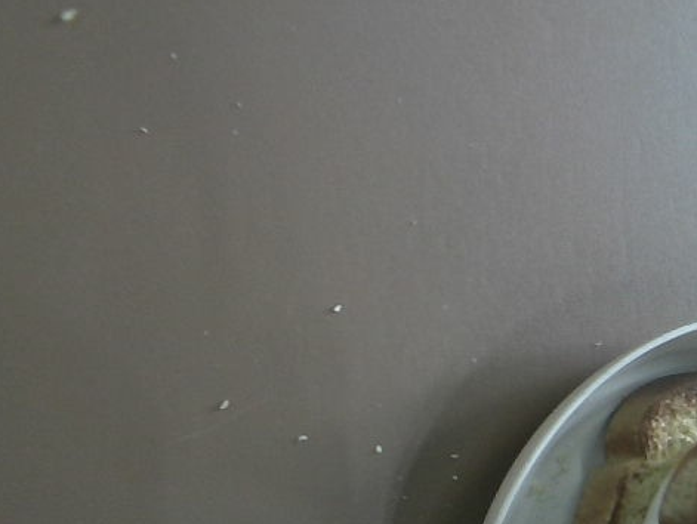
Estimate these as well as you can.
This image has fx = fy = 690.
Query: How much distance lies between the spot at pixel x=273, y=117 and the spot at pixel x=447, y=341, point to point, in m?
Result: 0.08 m
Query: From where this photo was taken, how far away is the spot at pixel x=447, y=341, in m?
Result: 0.21 m
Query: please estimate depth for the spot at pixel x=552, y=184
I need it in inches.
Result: 9 in
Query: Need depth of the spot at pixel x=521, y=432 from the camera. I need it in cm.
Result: 22 cm
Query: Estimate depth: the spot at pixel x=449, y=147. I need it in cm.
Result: 21 cm
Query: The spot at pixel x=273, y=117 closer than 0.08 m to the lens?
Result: no
